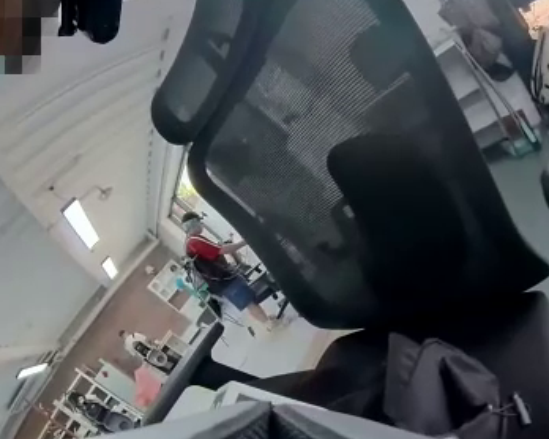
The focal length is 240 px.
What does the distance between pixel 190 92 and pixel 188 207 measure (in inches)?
165.12

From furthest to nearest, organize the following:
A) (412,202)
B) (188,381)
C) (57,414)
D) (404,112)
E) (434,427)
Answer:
(57,414) > (188,381) > (412,202) > (404,112) > (434,427)

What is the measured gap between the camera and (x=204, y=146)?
1.683 ft

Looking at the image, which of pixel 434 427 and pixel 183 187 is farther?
pixel 183 187

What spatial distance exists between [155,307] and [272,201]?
5.21 m

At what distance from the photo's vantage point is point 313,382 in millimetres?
353

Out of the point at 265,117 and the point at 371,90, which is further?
the point at 265,117

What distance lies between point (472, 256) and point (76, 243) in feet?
12.86

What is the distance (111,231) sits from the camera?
12.908 feet

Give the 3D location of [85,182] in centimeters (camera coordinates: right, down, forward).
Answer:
(-232.1, -58.6, 258.6)

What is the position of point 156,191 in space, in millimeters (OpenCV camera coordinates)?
(-2150, -582, 4242)

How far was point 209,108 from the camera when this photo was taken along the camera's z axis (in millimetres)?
459

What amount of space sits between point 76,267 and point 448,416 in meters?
4.81

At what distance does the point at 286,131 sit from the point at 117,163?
137.26 inches

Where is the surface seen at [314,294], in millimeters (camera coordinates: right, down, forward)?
(89, 160, 497)

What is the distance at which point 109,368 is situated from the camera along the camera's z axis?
3703mm

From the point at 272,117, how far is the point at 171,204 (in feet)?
15.38

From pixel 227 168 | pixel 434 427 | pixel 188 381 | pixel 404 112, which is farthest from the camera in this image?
pixel 227 168

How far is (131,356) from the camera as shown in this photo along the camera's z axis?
3.96m

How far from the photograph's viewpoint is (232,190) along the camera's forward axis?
20.43 inches

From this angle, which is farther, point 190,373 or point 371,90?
point 190,373

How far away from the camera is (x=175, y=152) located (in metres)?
3.71

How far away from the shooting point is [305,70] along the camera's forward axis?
1.070 ft
